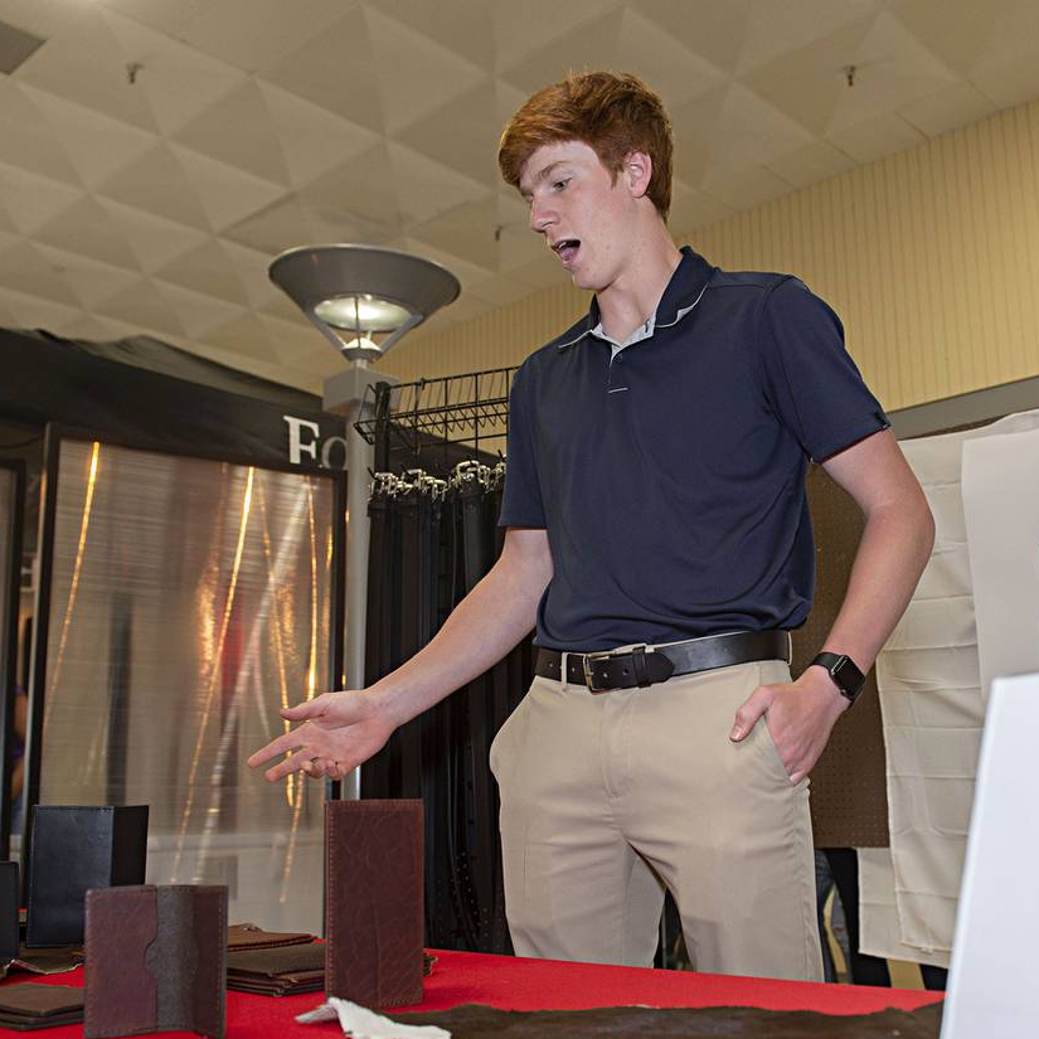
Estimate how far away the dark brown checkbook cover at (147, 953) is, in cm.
76.3
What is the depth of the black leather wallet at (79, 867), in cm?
133.4
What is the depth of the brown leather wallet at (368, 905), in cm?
83.2
